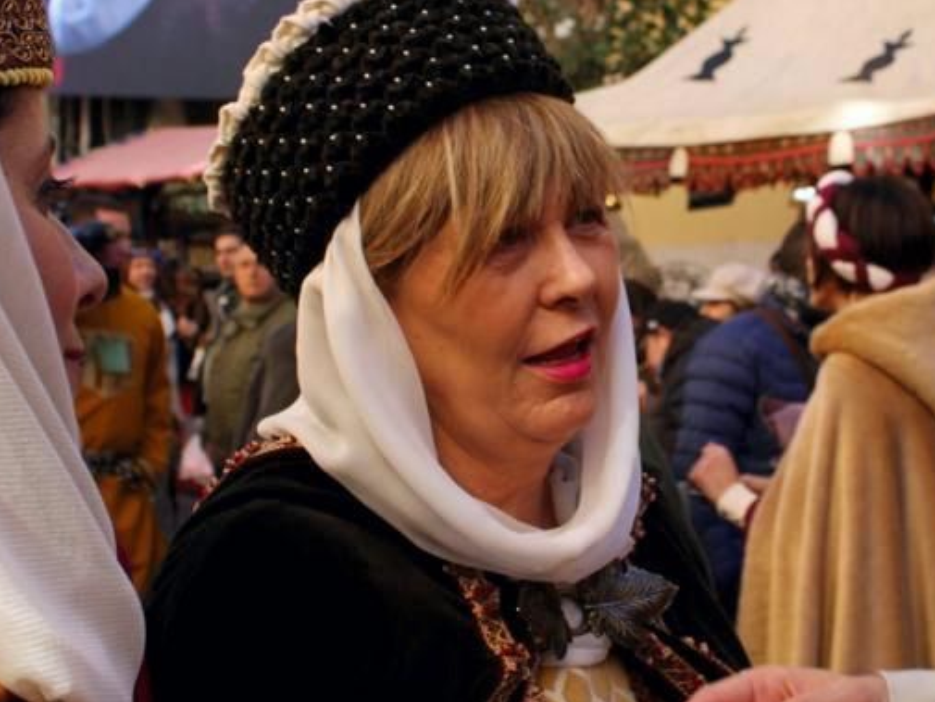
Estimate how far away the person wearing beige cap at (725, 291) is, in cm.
632.0
